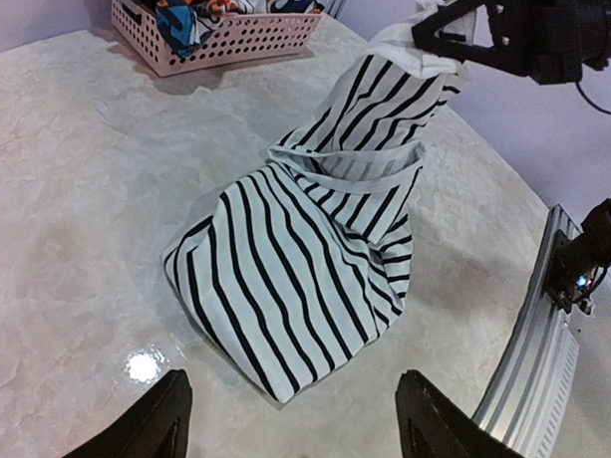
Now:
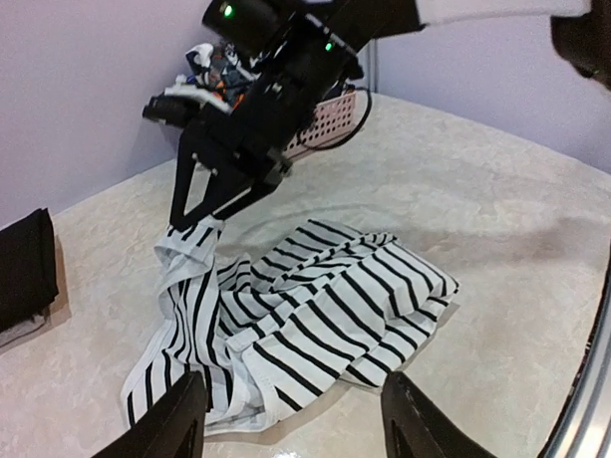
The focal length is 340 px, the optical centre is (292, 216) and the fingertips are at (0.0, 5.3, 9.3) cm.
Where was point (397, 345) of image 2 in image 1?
[310, 360]
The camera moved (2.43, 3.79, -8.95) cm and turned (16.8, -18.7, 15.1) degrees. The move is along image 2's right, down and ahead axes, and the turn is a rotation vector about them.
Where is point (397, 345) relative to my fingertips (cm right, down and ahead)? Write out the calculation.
Same point in image 1: (310, 360)
Lens distortion: large, but it mostly cancels out here
Without the rotation = (310, 360) rotated by (-16.8, 18.7, -15.1) degrees = (511, 493)
Parallax in y = 493 - 345 = 148 px
Pixels from centre = 493 - 216 = 277 px
Depth = (focal length * move down - pixels from centre * move ahead) / parallax = (340 * 3.79 - 277 * (-8.95)) / 148 = (1288.6 - (-2479.15)) / 148 = 3767.75 / 148 = 25.5 cm
Right of the camera: about 8.5 cm
Down from the camera: about 10.6 cm
Offset = (right, down, depth) - fingertips = (8.5, 10.6, 25.5) - (0.0, 5.3, 9.3) = (8.5, 5.3, 16.2) cm
Between the fingers? no
